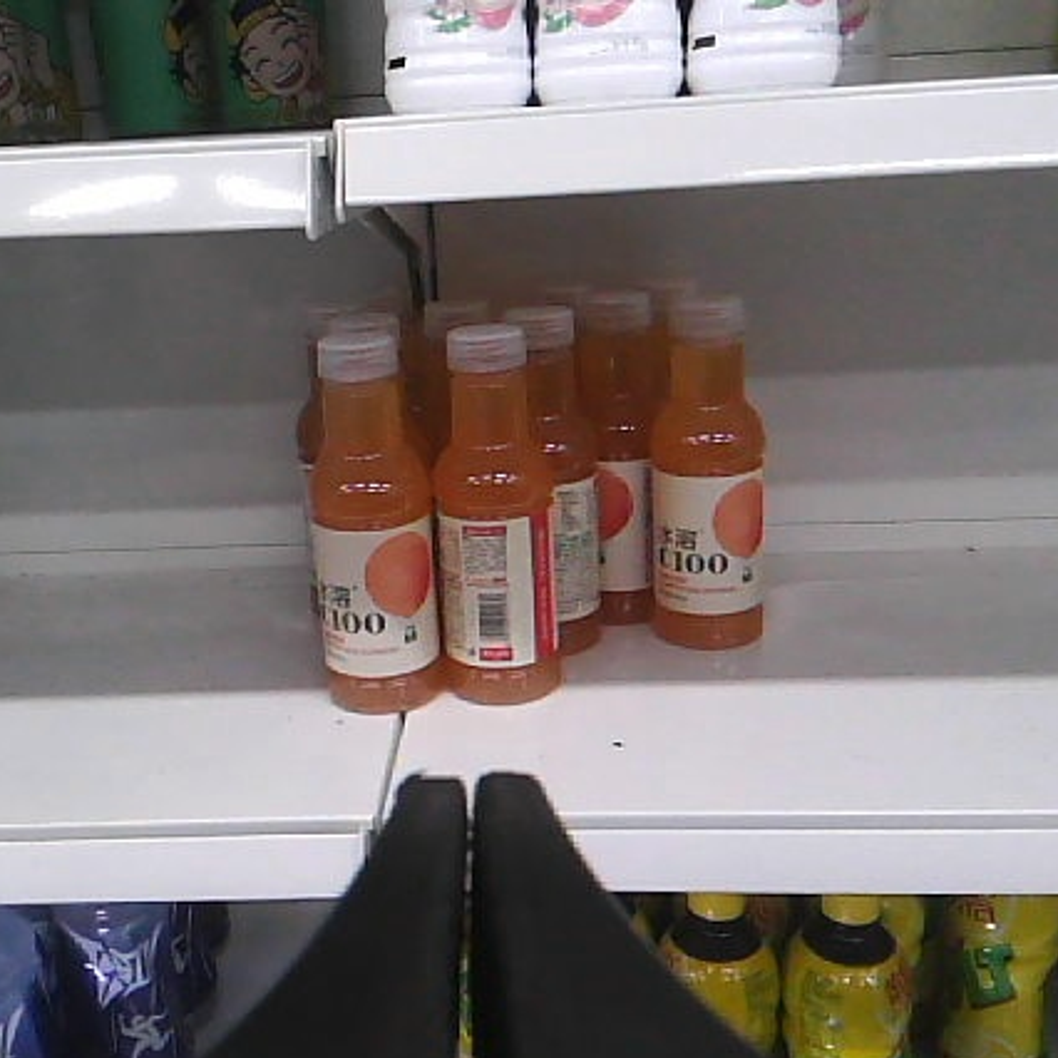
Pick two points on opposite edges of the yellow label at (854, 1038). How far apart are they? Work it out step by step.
Real size ≈ 6.0 cm
Endpoints: (785, 1031), (903, 1044)
Apparent size = √((903 - 785)² + (1044 - 1031)²) = 119 px
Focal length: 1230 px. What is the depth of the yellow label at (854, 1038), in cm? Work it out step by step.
Depth = focal length · real size / apparent size = 1230 · 6.0 / 119 = 62.0 cm
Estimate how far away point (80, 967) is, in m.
0.753
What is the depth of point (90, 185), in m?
0.453
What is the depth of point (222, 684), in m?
0.701
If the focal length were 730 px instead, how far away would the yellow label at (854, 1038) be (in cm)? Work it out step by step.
Depth = focal length · real size / apparent size = 730 · 6.0 / 119 = 36.8 cm
